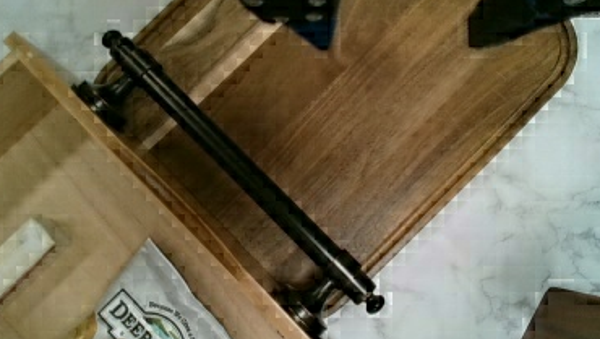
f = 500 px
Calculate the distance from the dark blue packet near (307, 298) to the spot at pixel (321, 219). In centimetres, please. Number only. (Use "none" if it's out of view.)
none
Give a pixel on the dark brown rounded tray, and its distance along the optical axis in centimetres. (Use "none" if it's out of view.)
(404, 119), 45.5 centimeters
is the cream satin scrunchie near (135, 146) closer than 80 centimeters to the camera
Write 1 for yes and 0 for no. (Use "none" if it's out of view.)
none
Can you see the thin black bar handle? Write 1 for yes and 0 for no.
1
